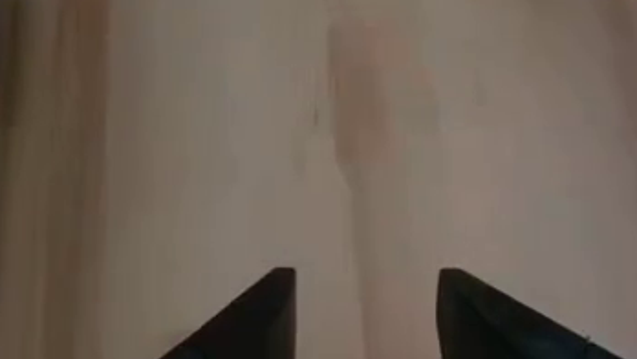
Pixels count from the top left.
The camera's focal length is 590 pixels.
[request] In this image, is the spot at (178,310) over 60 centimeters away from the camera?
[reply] no
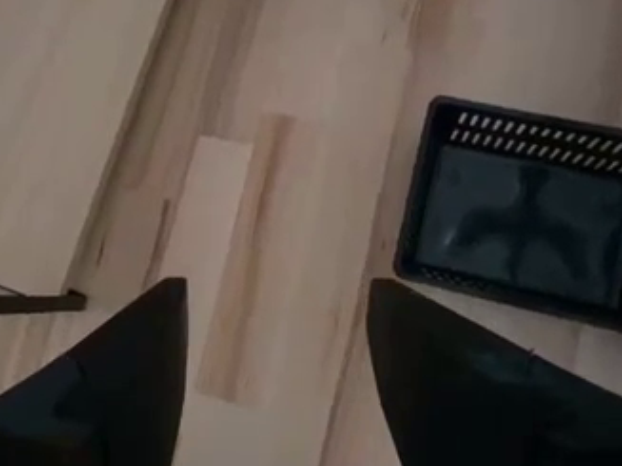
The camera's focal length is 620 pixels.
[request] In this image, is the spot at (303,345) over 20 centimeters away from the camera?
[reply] yes
